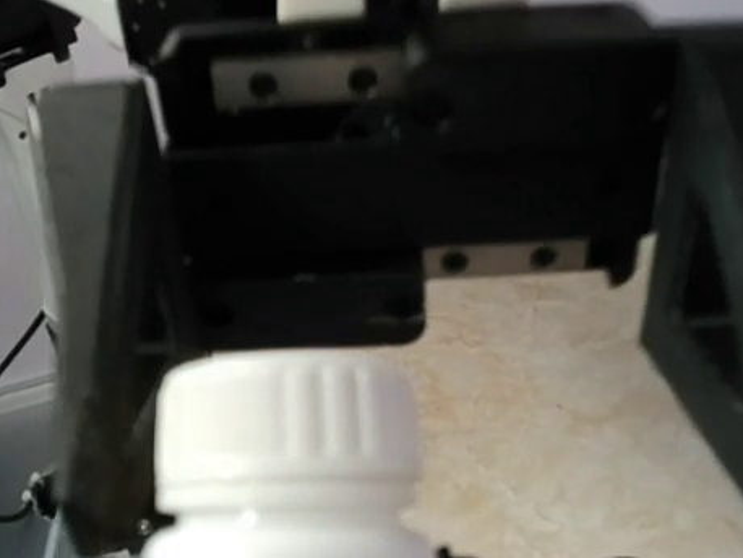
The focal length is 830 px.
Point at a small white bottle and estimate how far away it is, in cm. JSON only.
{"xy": [289, 451], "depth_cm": 7.5}
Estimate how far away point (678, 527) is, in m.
0.422
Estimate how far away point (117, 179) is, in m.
0.133
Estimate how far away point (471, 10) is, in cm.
15.9
